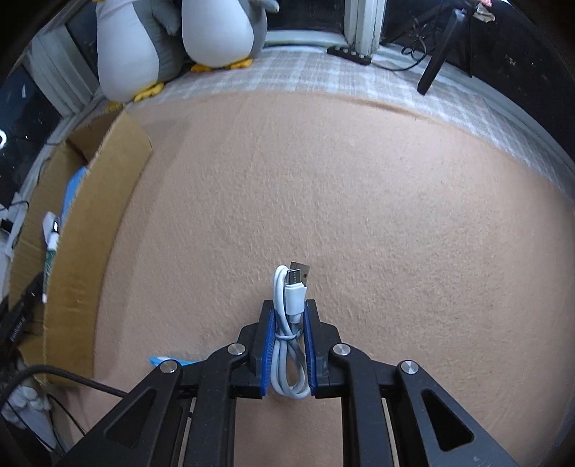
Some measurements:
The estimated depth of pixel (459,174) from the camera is 15.8cm.
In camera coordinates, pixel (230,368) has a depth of 6.6cm.
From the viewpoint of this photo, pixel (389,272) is 13.7cm away.
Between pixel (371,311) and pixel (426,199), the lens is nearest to pixel (371,311).
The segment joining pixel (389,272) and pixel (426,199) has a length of 7.3cm.
